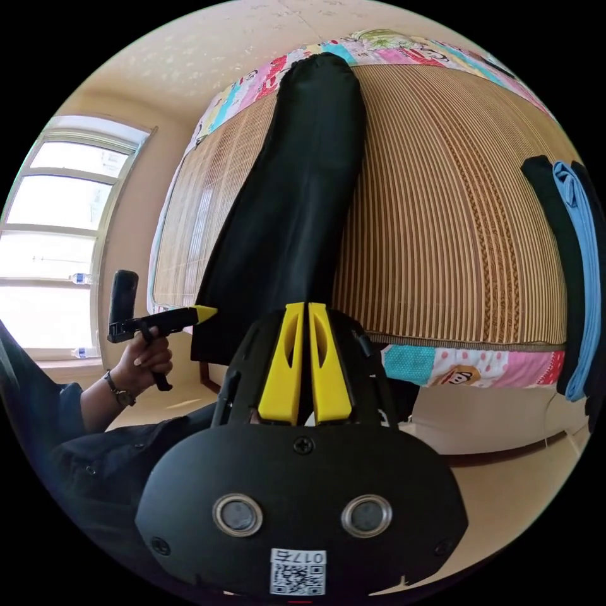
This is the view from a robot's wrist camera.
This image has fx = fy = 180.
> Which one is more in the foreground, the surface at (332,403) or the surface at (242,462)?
the surface at (242,462)
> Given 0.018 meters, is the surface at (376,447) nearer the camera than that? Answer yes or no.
no
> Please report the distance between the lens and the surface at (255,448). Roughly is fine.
0.04 meters
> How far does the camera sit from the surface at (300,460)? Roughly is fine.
0.04 meters
